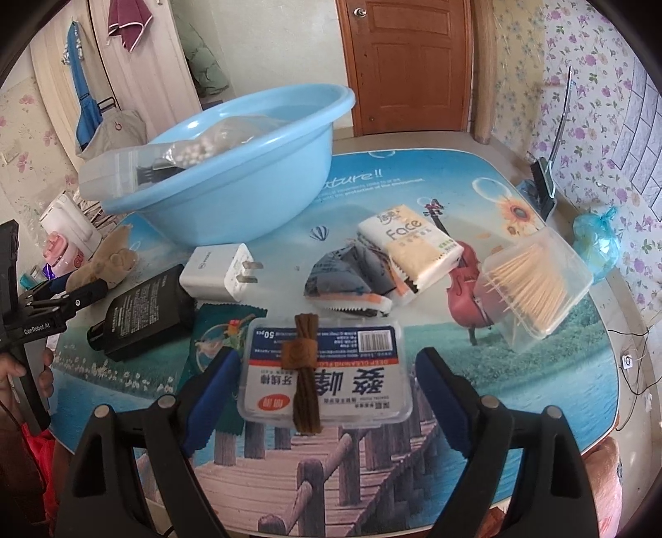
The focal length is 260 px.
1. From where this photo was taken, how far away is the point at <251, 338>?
Around 12 cm.
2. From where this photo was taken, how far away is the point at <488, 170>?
Around 24 cm.
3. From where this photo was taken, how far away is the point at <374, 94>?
Around 123 cm.
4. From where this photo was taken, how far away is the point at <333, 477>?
Around 10 cm.
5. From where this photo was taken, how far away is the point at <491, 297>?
Around 13 cm.
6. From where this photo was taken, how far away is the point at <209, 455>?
Around 11 cm.
